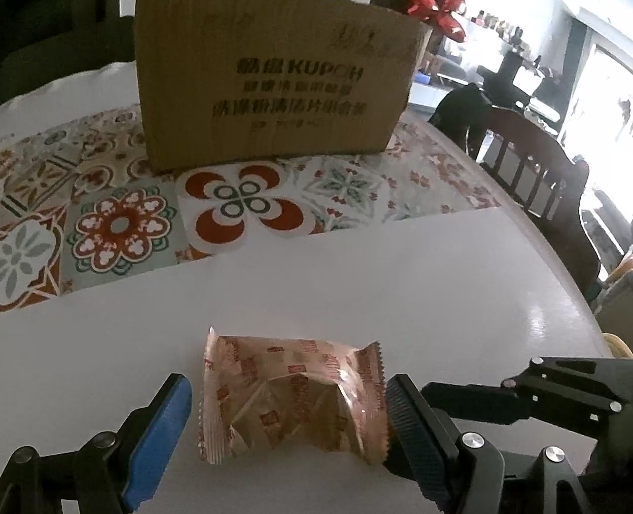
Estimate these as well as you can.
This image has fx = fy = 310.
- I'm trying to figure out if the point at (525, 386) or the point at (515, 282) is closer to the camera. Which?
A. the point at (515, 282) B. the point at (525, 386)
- B.
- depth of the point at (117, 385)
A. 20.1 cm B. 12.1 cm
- B.
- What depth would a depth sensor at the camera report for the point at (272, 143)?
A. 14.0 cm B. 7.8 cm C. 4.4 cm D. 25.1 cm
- D.
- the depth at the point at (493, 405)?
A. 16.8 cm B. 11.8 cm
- B.
